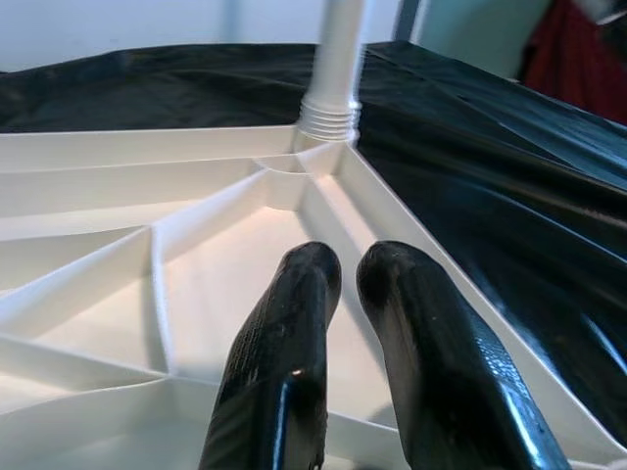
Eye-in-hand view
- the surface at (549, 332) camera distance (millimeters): 253
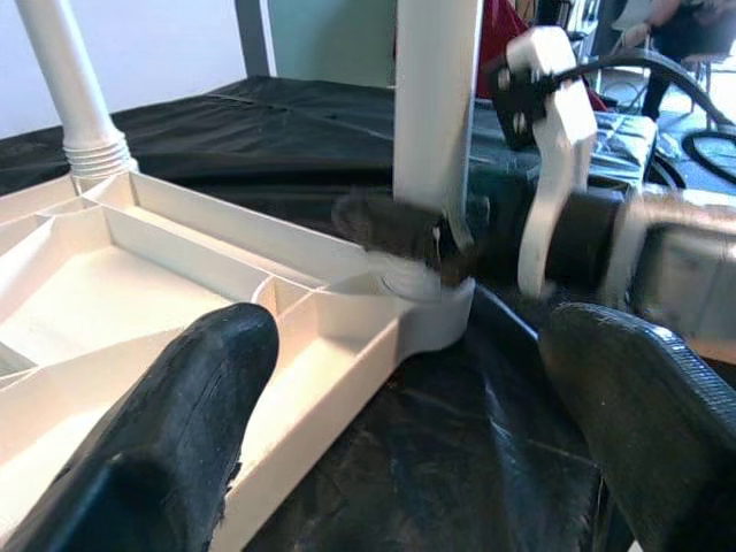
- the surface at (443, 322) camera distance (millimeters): 248
